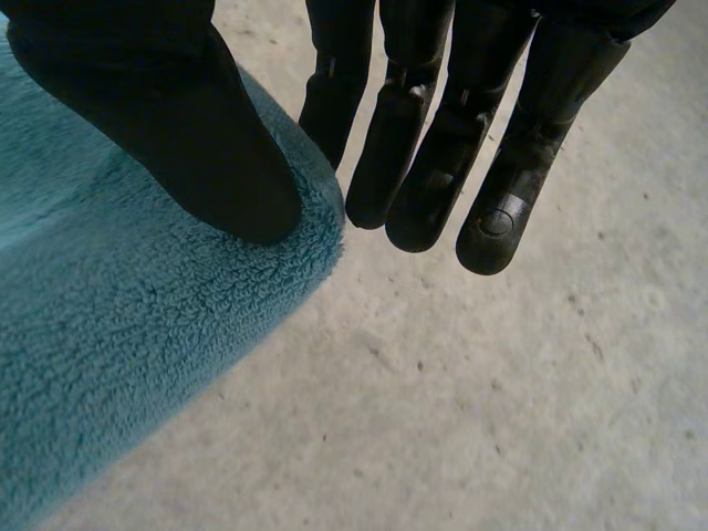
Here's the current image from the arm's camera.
The surface at column 415, row 488 is at a depth of 0.525 m.
The distance from the camera to the rough grey concrete wall at column 498, row 420 is 0.570 m.
Between the surface at column 273, row 466 and the surface at column 555, row 237, the one that lies farther from the camera is the surface at column 555, row 237.
